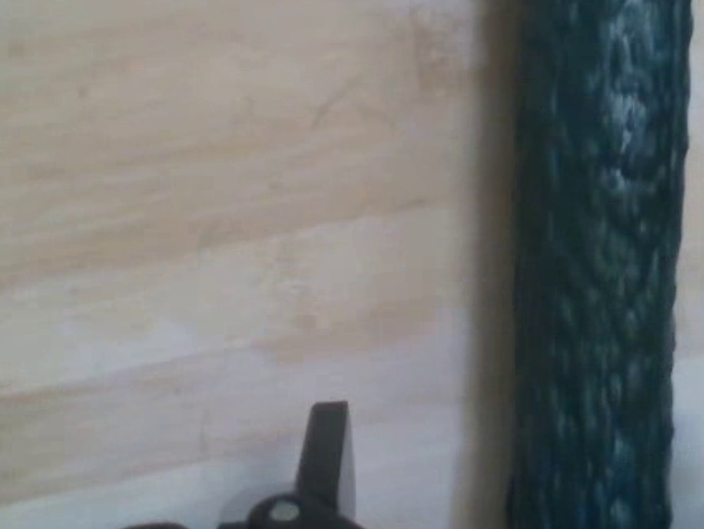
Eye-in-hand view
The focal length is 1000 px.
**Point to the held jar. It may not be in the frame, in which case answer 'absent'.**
absent

**Depth of the cucumber from the viewer? It may not be in the frame, in which case answer 'absent'.**
19.4 centimeters

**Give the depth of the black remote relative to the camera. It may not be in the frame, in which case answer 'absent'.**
absent

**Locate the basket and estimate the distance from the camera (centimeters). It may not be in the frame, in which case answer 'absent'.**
absent

